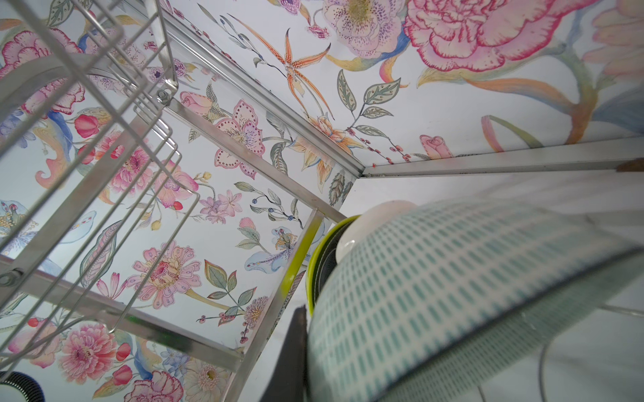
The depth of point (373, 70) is 12.3 in.
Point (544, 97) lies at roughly 8.4 in from the camera.
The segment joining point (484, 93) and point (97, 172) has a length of 14.8 in.
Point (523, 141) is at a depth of 10.4 in.
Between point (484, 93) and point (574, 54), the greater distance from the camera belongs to point (484, 93).
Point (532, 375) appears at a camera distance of 6.2 in.
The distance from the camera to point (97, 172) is 7.1 in.
